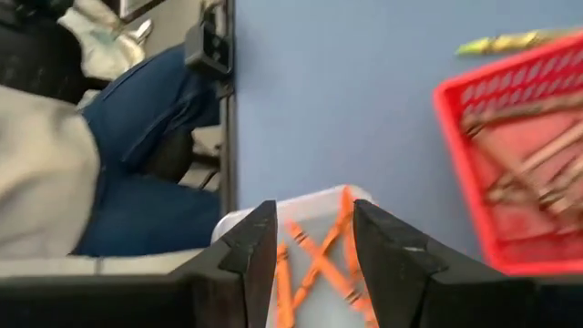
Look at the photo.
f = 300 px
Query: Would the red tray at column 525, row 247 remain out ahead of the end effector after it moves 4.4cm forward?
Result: Yes.
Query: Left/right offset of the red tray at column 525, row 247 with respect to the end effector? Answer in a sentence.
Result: For the fingers to line up with the red tray at column 525, row 247, the hand should shift 13.9cm to the right.
